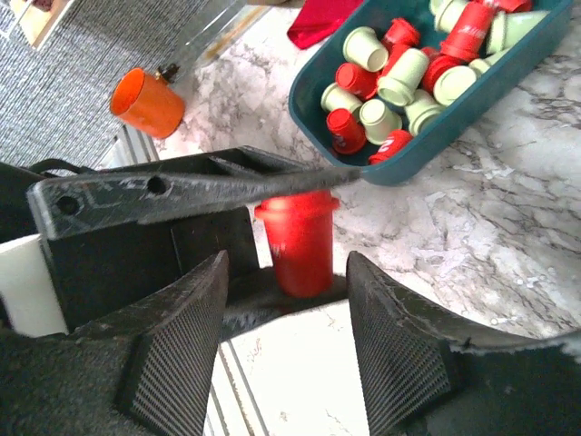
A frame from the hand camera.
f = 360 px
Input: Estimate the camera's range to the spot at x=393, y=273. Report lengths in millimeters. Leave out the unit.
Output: 322
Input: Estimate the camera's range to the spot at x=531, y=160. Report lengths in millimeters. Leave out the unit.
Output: 287
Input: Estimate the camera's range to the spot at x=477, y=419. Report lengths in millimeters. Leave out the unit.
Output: 52
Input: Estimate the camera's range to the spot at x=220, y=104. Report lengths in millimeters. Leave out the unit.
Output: 548
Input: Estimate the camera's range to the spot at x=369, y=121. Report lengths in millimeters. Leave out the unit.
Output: 332
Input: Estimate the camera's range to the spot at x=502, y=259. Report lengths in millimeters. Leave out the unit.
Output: 278
